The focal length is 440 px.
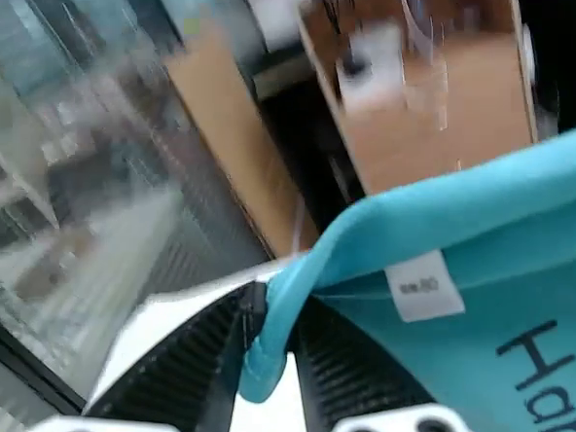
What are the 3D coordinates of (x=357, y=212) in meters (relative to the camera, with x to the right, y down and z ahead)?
(0.019, -0.001, 0.118)

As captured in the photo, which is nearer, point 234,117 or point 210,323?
point 210,323

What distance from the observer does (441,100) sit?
5.285 ft

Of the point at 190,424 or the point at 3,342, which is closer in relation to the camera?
the point at 190,424

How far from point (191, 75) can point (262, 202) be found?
599 millimetres

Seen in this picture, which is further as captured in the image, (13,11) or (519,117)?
(519,117)

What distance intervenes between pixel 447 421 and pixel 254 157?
1943 mm

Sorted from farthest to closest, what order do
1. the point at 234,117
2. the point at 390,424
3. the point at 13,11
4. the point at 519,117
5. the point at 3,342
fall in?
the point at 234,117
the point at 519,117
the point at 13,11
the point at 3,342
the point at 390,424

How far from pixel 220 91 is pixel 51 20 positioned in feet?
2.107

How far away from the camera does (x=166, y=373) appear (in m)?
0.090

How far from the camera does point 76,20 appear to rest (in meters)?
1.480

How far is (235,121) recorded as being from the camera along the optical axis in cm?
189.9

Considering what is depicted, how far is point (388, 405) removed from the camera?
3.26 inches

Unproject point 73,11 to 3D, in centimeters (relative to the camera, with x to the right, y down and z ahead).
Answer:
(-71.3, -68.0, 147.9)

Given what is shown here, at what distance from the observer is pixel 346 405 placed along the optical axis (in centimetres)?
8.4

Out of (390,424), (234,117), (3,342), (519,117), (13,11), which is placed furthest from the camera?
(234,117)

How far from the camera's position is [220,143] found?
5.646 ft

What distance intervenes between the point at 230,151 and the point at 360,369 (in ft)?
5.680

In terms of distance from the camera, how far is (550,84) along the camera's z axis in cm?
172.4

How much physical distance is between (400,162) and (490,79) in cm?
42.3

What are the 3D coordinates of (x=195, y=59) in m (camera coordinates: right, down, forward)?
(-0.357, -0.600, 1.704)

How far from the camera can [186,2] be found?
2084 millimetres

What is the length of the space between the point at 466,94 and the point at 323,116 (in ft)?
2.910
